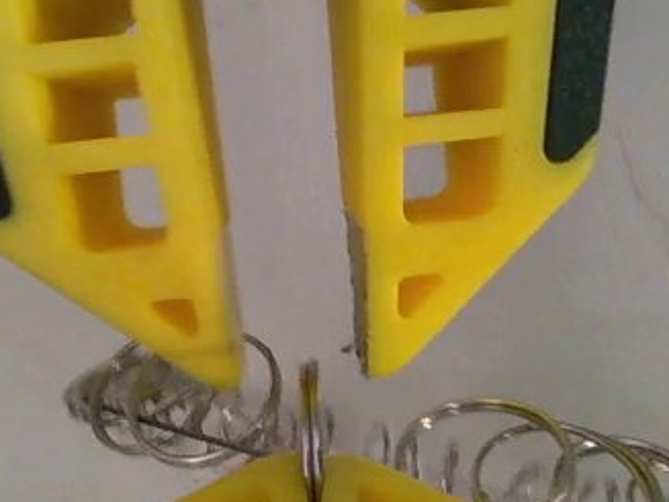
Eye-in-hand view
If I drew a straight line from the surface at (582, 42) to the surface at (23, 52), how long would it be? Estimated: 6 cm.
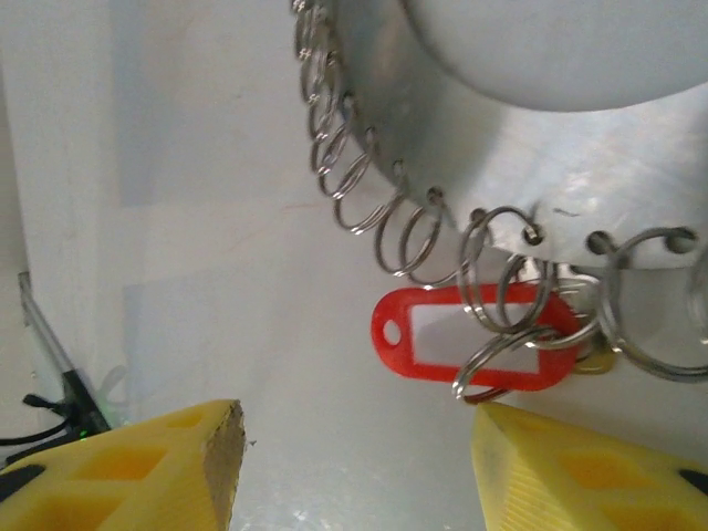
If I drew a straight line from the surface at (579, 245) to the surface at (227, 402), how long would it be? Estimated: 8 cm.
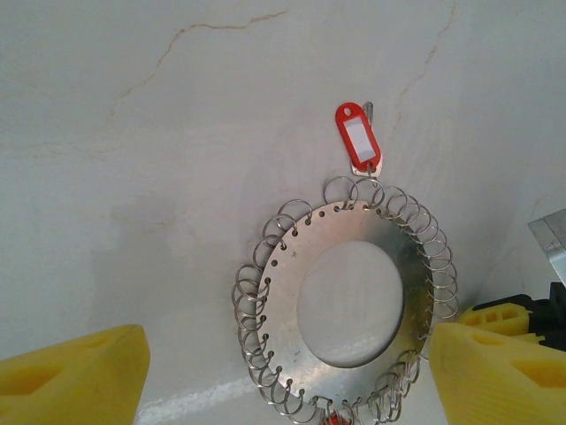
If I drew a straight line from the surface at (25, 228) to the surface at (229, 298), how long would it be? Estimated: 11 cm.
